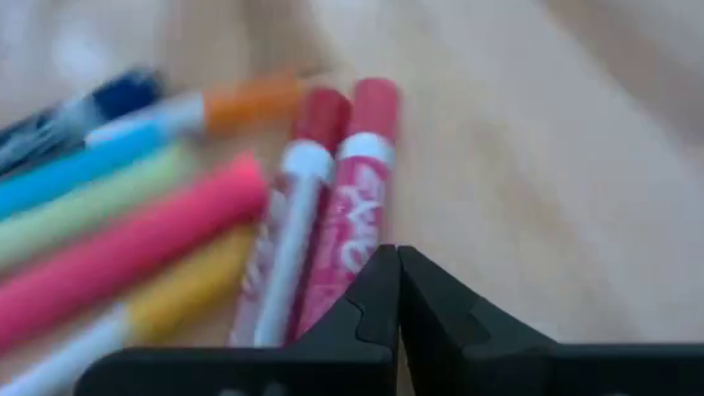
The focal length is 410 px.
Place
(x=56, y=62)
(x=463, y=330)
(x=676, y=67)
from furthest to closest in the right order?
(x=56, y=62), (x=676, y=67), (x=463, y=330)

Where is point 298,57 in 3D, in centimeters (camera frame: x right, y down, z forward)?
(-2.4, -6.3, 18.1)

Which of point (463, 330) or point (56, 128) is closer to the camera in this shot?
point (463, 330)

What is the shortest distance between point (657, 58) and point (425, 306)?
5.73 inches

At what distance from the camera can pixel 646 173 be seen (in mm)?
125

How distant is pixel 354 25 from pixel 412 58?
3.8cm

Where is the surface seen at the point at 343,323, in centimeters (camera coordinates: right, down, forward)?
(-0.1, 2.0, 6.5)

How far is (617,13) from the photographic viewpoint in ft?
0.548

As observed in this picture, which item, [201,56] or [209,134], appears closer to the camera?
[209,134]

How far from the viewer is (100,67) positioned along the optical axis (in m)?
0.200

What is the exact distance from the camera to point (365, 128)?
130mm

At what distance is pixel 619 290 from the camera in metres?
0.108

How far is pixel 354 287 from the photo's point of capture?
79 mm

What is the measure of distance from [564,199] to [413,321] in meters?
0.070

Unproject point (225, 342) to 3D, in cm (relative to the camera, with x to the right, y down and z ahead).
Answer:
(-3.5, 4.0, 11.5)

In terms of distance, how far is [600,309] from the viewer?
0.349ft

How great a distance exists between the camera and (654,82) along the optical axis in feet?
0.473

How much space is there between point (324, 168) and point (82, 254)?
3.01 inches

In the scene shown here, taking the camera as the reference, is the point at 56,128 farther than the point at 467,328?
Yes

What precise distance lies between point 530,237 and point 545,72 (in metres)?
0.073

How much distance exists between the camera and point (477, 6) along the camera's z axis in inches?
7.19

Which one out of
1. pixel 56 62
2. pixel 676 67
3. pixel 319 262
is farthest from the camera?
pixel 56 62

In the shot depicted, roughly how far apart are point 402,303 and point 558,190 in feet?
0.229
